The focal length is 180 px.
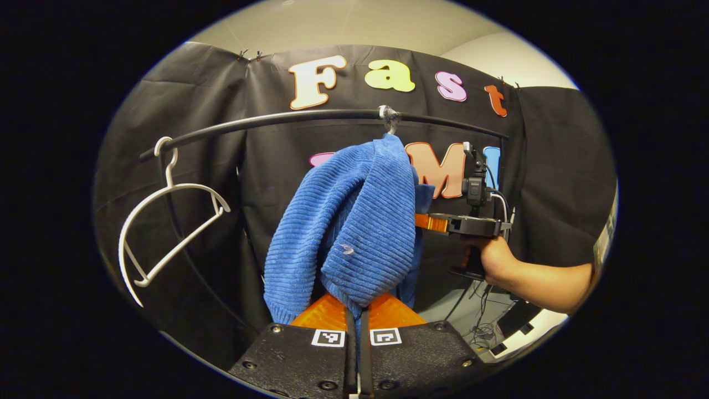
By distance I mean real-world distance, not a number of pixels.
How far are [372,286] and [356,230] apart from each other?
0.04m

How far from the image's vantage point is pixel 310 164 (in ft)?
2.19

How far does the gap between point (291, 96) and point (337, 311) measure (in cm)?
81.8

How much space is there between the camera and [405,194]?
120mm

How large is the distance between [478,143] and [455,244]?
0.60 metres

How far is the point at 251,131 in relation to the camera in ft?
1.96

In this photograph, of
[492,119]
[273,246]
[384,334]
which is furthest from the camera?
[492,119]

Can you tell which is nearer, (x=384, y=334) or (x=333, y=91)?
(x=384, y=334)

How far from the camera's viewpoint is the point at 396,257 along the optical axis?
0.330 feet

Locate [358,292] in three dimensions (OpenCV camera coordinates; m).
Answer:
(0.002, 0.059, 0.091)

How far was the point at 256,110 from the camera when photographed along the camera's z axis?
581mm

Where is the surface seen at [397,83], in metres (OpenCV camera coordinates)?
(0.192, -0.598, 0.596)

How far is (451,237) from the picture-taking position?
777 millimetres

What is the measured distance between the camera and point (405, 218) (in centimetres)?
11.3

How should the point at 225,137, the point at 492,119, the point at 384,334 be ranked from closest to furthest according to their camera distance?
the point at 384,334 → the point at 225,137 → the point at 492,119

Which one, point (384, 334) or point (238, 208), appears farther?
point (238, 208)

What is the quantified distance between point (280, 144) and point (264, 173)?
0.15 m

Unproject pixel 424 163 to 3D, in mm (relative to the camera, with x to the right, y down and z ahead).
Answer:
(288, -187, 678)

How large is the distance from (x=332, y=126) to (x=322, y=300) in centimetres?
68.7

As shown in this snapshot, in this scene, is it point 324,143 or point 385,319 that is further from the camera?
point 324,143

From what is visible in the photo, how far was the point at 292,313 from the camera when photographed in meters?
0.09

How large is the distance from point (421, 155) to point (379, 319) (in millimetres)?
707

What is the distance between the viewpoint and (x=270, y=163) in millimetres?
645
